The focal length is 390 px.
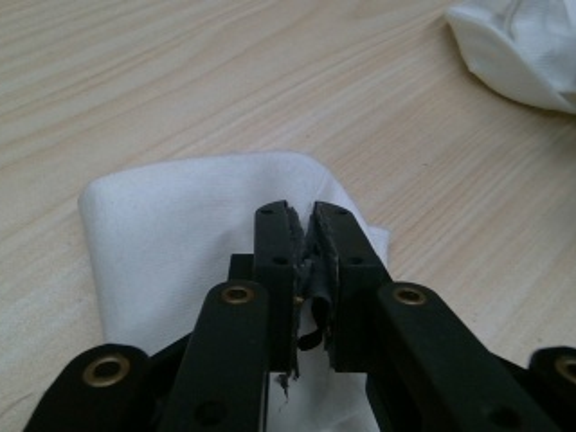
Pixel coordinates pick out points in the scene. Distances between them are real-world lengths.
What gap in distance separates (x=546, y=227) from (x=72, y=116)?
179 millimetres

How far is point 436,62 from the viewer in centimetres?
18.6

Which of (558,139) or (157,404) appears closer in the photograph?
(157,404)

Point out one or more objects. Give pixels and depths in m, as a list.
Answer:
- folded sock [184,243]: 0.094 m

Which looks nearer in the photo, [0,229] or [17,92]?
[0,229]

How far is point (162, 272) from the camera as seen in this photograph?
0.298 ft

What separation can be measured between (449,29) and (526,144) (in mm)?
74

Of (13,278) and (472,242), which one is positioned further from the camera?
(472,242)

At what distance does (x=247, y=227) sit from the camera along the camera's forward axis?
100 mm

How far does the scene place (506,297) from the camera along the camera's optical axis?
132mm

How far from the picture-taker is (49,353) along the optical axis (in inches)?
3.94

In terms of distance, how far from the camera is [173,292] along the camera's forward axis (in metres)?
0.091

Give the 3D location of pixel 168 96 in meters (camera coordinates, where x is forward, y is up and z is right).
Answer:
(0.149, 0.047, -0.047)

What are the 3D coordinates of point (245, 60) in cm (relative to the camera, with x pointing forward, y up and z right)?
(16.5, 6.7, -1.8)

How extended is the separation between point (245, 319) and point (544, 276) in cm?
12.3

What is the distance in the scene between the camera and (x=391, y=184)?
0.147 metres

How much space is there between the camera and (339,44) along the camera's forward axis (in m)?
0.181

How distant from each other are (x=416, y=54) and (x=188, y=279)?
156 mm
